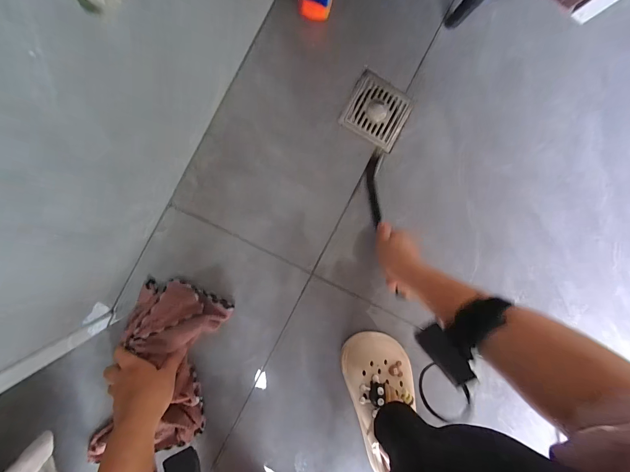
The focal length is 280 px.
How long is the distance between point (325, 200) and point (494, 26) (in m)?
0.41

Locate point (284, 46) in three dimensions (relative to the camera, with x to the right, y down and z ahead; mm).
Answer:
(-46, -286, 424)

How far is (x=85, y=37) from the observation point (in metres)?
0.17

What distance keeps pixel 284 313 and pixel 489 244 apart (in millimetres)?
374

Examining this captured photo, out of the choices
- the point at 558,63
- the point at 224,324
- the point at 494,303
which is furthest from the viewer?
the point at 558,63

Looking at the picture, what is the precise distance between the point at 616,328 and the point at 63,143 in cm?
86.4

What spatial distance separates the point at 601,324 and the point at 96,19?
838 mm

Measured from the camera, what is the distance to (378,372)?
423 mm

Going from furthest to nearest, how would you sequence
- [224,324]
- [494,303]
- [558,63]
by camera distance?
[558,63] > [224,324] > [494,303]

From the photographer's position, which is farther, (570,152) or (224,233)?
(570,152)

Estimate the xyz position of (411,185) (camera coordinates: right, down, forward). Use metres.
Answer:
(0.161, -0.084, 0.469)

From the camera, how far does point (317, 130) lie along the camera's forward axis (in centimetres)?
43.8

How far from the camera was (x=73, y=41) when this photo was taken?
0.552 ft

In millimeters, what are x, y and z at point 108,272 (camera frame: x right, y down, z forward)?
(-254, 45, 347)

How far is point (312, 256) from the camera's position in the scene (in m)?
0.45

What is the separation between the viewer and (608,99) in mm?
502

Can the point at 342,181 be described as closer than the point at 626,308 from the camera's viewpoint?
Yes

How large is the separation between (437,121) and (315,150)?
8.46 inches

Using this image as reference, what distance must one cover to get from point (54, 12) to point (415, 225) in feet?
1.48

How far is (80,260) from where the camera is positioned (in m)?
0.27

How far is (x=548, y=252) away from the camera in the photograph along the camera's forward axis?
51.3 centimetres

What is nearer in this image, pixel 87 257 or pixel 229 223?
pixel 87 257

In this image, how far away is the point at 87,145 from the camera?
0.21 m
